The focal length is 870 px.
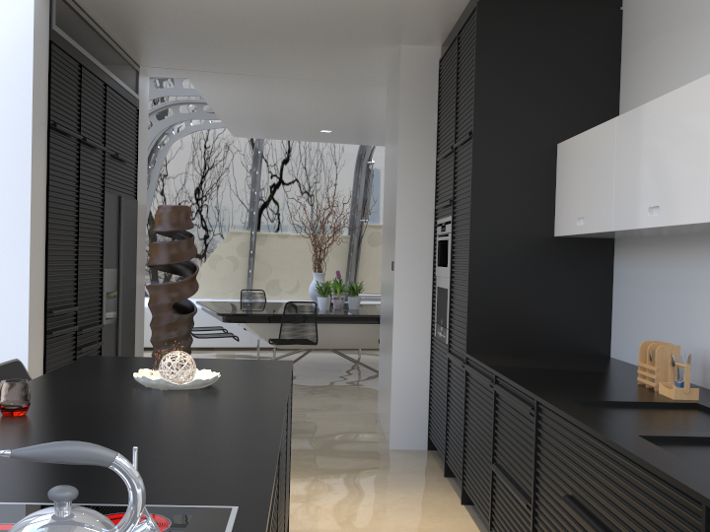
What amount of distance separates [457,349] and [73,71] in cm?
291

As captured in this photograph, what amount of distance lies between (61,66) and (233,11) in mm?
1116

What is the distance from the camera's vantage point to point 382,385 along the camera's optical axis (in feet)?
23.9

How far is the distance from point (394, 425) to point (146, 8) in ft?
10.8

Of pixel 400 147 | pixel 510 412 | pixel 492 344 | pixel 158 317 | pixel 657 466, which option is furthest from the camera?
pixel 158 317

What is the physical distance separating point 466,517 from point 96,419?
103 inches

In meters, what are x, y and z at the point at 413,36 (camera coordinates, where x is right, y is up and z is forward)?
(0.40, 1.57, 6.04)

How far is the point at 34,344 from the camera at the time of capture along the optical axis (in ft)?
15.7

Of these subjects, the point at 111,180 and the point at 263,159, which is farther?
the point at 263,159

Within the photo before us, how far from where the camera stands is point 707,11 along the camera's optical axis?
12.7 feet

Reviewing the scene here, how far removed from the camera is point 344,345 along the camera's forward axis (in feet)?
33.4

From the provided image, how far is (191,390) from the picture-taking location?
3235 millimetres

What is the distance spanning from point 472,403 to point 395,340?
5.43 ft

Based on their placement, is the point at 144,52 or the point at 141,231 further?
the point at 141,231

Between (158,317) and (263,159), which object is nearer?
(158,317)

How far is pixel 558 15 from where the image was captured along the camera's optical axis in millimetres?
4895

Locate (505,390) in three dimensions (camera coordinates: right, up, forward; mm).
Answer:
(667, -554, 3881)

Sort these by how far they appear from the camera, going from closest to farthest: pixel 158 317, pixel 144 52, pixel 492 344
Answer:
pixel 492 344, pixel 144 52, pixel 158 317

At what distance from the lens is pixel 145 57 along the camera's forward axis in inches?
270

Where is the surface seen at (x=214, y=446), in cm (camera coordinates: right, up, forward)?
(-37, -48, 229)

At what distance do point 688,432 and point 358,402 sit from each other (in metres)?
5.78

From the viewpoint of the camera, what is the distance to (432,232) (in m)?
6.30

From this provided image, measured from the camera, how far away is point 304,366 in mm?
10955
